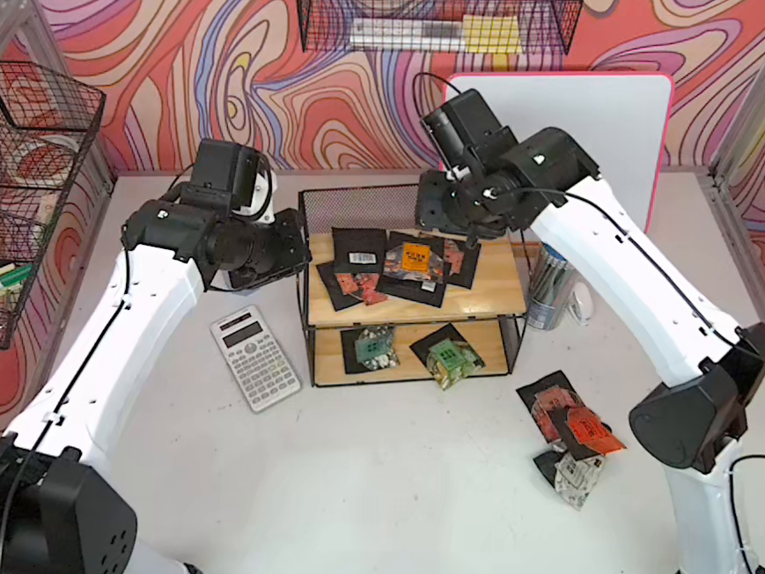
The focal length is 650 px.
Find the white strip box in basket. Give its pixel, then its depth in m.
(368, 37), 0.836 m
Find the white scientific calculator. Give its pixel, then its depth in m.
(252, 354), 0.971 m
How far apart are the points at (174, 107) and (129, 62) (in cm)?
10.9
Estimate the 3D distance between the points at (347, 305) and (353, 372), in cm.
15.4
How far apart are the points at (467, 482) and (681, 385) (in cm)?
42.6
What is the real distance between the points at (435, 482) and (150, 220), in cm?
53.9
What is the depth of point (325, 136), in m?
1.210
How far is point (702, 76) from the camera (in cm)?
111.2
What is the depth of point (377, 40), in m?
0.842
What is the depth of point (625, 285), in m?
0.520
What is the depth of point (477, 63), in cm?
109.8
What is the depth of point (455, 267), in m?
0.880
